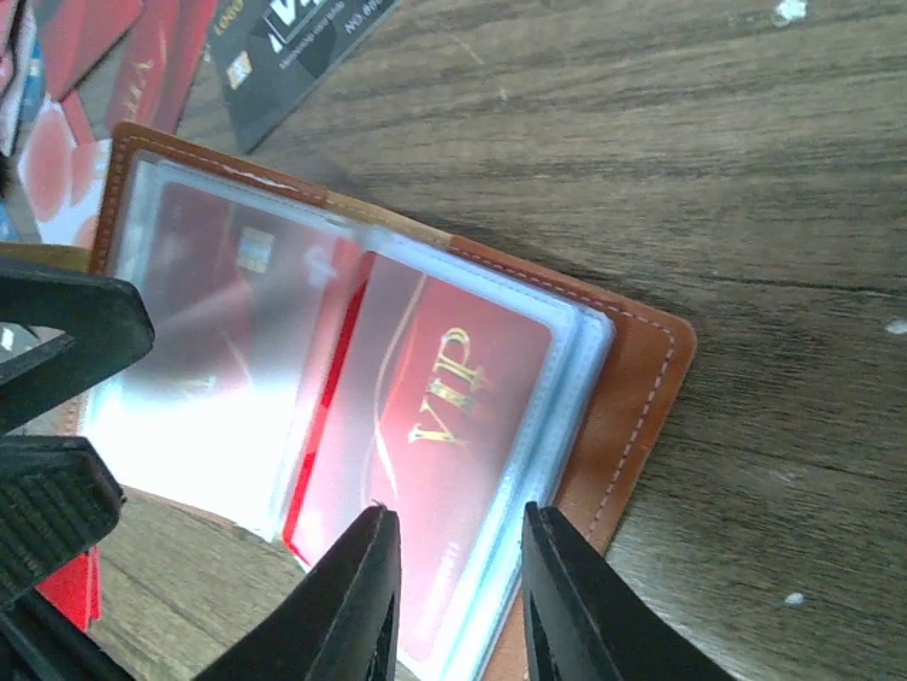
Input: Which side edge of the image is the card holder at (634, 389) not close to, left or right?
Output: left
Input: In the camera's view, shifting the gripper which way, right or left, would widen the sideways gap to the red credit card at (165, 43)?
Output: right
